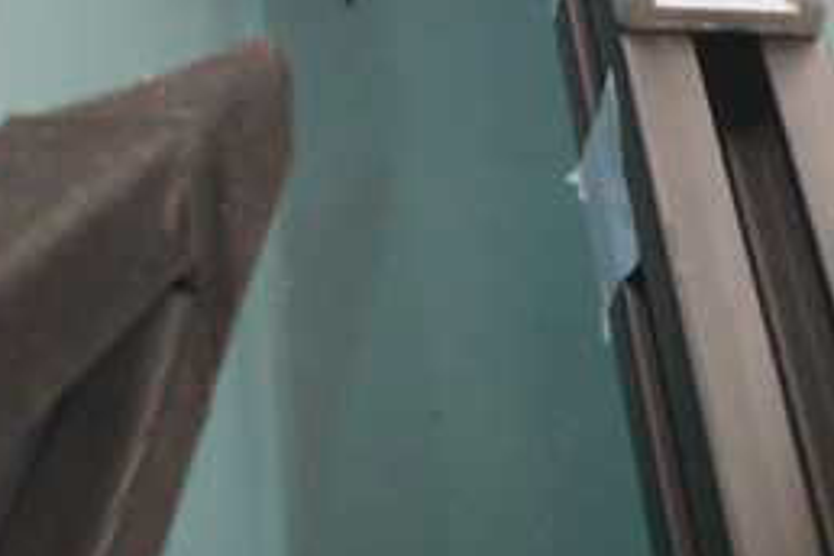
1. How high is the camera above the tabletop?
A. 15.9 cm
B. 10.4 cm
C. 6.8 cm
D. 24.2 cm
A
